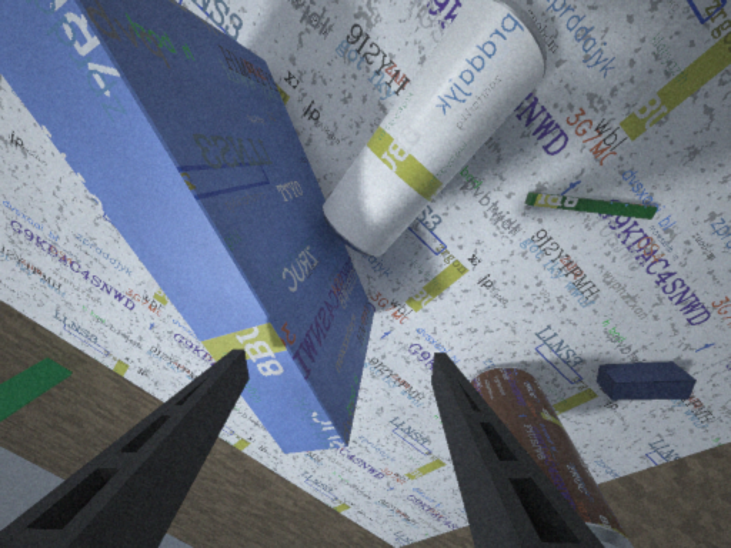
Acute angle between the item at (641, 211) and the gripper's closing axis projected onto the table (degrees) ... 5
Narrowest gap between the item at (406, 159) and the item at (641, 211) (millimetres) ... 54
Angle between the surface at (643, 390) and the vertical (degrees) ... 89
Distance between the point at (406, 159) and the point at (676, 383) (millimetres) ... 274
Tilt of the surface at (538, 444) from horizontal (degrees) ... 90
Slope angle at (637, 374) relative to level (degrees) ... 89
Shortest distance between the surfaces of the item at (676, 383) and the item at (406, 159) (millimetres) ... 216
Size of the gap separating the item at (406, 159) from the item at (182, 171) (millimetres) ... 5
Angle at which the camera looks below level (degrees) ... 64
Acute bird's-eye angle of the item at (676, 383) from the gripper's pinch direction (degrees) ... 12
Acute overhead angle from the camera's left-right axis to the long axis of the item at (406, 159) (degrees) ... 51
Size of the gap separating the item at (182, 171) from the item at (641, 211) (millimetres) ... 136
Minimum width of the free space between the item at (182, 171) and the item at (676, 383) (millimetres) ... 204
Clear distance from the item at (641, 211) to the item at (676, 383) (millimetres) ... 131
